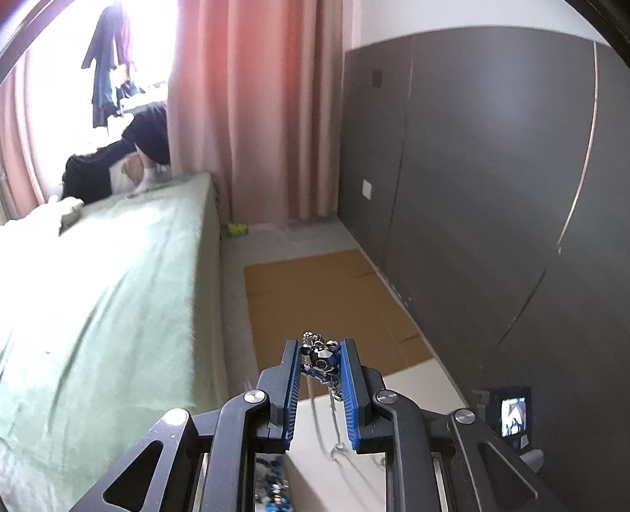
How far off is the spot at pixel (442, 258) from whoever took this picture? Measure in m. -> around 0.84 m
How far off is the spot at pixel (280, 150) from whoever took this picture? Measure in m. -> around 1.36 m
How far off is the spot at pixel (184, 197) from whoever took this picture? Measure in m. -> around 1.06 m
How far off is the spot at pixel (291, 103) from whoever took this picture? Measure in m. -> around 1.25 m
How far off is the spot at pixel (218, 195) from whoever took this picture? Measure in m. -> around 1.46 m
